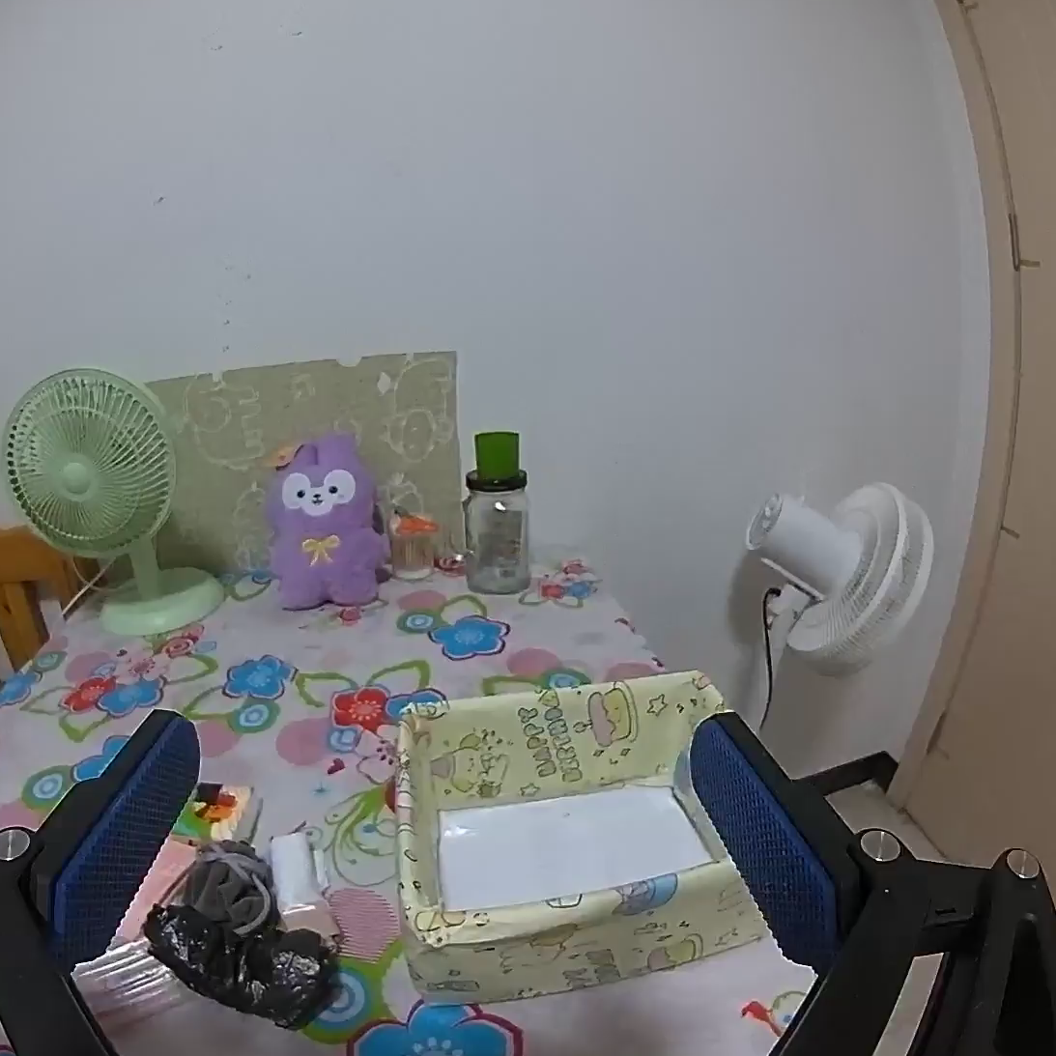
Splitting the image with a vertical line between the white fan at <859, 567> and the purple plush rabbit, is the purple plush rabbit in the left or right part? Left.
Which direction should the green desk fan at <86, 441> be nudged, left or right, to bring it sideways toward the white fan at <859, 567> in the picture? Right.
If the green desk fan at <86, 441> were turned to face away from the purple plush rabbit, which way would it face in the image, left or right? Left.
